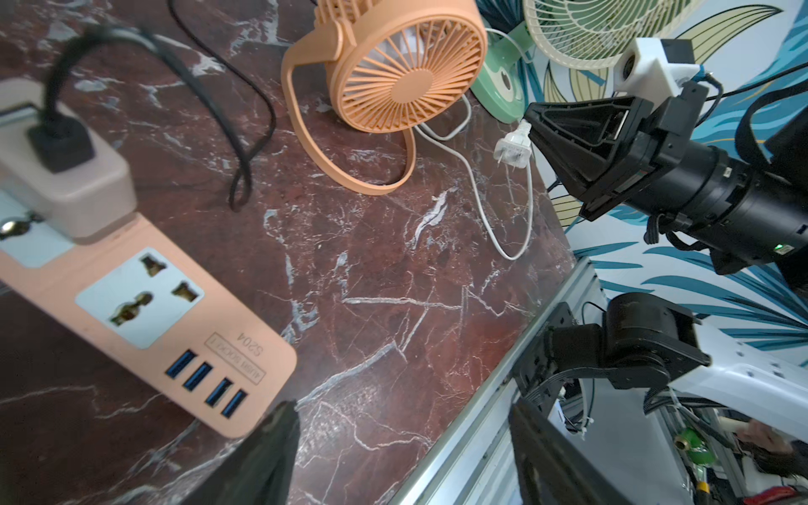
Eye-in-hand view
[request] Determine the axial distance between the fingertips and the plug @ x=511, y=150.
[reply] 19.3 cm
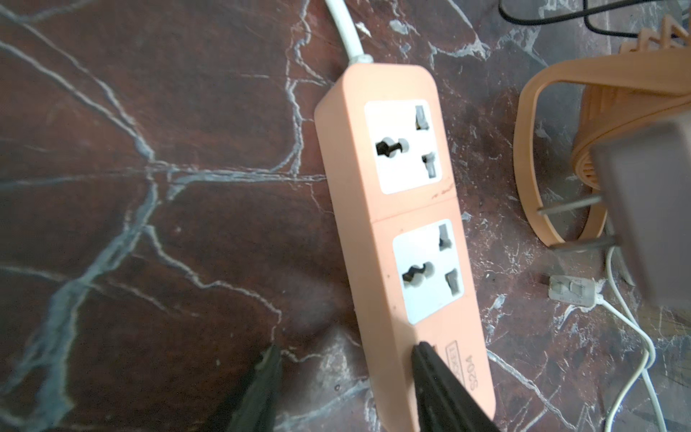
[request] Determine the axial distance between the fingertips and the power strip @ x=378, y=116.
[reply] 3.8 cm
